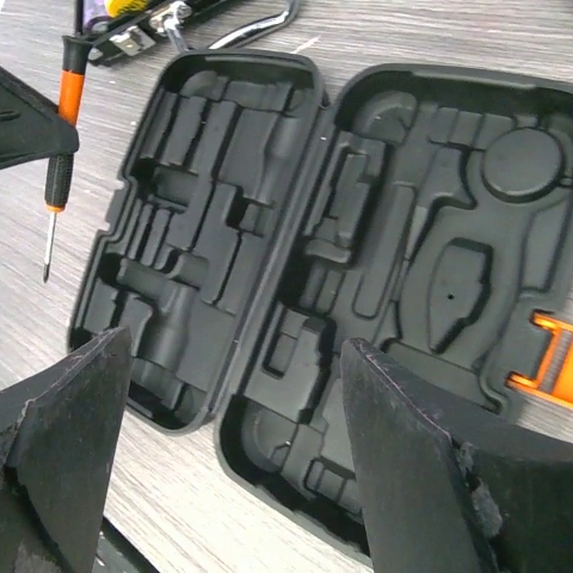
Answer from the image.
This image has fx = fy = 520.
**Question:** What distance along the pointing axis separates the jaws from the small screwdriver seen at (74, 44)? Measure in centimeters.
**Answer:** 17.6cm.

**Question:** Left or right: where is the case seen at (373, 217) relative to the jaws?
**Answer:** Right.

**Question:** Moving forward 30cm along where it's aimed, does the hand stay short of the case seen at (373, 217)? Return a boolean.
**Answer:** False

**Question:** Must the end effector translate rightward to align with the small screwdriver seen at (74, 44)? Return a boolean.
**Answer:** False

